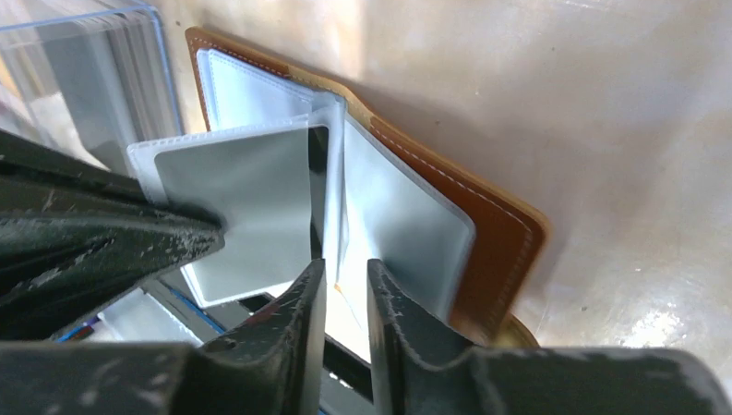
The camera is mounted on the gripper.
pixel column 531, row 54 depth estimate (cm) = 9.4
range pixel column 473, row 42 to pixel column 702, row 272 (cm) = 7.7
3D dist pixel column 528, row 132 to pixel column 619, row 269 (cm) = 4.4
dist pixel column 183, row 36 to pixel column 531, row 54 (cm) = 14.9
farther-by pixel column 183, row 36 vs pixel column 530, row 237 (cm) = 6.0
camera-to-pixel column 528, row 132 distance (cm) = 10.3
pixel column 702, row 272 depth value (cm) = 9.4
